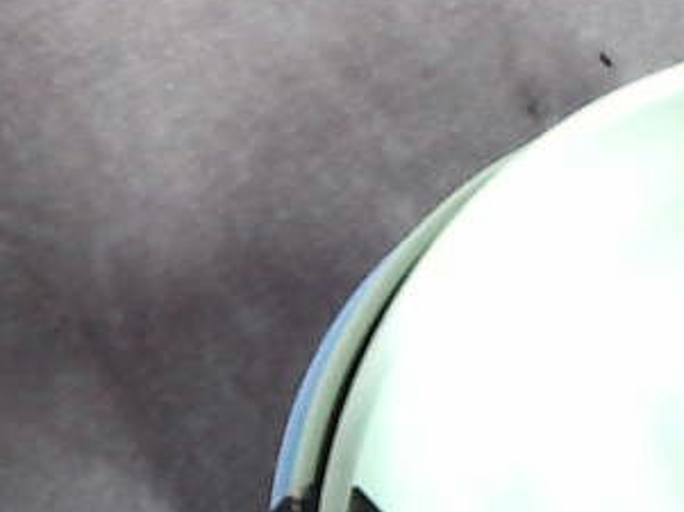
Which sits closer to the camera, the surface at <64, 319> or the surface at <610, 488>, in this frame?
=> I'd say the surface at <610, 488>.
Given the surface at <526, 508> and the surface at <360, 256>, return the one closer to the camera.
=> The nearer one is the surface at <526, 508>.
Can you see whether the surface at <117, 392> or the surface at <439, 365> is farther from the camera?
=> the surface at <117, 392>
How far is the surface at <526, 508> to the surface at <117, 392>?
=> ~9cm
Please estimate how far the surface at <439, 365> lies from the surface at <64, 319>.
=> Roughly 9cm in a straight line.
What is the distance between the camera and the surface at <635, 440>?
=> Roughly 16cm from the viewpoint.
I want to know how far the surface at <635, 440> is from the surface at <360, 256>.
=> 8cm or so.
